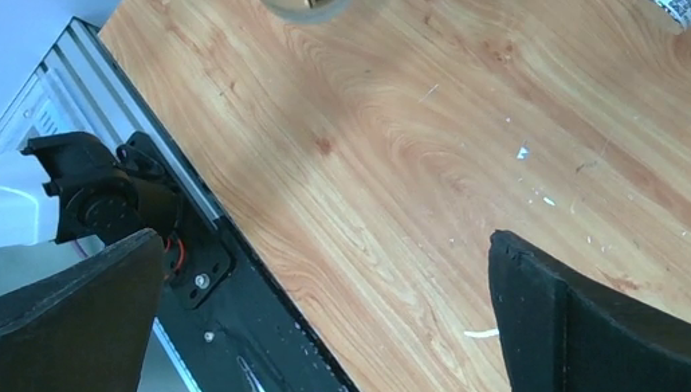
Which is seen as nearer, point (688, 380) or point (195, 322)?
point (688, 380)

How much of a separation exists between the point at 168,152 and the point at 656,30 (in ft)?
1.51

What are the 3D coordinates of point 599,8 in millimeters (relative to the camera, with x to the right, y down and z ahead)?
(190, -140, 423)

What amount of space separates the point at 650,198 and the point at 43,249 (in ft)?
2.07

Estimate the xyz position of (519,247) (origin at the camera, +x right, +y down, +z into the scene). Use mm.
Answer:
(38, 11, 128)

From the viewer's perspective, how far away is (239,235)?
0.55m

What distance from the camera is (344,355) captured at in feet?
1.58

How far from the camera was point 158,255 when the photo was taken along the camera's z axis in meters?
0.15

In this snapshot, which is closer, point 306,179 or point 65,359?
point 65,359

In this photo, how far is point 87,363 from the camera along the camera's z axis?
0.11 m

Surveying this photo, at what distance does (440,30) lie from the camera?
48.1 centimetres

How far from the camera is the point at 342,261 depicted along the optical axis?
1.625ft

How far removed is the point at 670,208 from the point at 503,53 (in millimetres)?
167

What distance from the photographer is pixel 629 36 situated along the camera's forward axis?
0.41 m

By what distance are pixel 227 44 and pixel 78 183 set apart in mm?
220

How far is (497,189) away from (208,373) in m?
0.31

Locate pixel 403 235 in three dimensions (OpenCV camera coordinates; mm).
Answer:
(47, 32, 472)

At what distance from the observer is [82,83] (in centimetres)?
68.7

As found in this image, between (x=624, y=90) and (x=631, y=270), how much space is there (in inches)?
5.01

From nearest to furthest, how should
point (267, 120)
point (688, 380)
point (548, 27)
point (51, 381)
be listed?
point (688, 380)
point (51, 381)
point (548, 27)
point (267, 120)

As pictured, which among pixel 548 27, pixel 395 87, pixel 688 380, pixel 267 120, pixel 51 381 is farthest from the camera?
pixel 267 120

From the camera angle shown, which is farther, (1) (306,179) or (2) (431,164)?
(1) (306,179)

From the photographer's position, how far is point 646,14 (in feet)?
1.34
